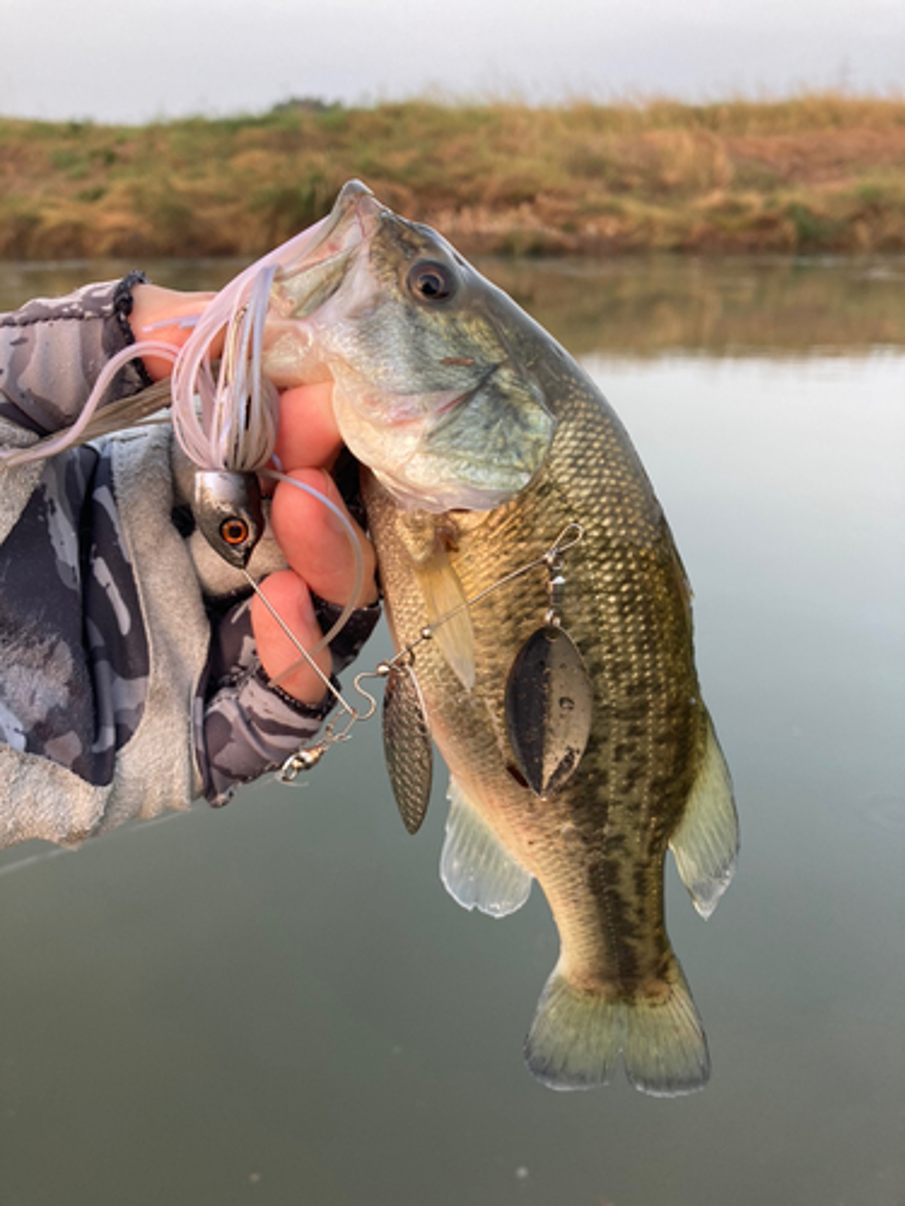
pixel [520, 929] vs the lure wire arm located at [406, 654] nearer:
lure wire arm located at [406, 654]
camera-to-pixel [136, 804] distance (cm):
34
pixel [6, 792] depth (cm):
31
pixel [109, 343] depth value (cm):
30
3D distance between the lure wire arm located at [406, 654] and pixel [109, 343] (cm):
10
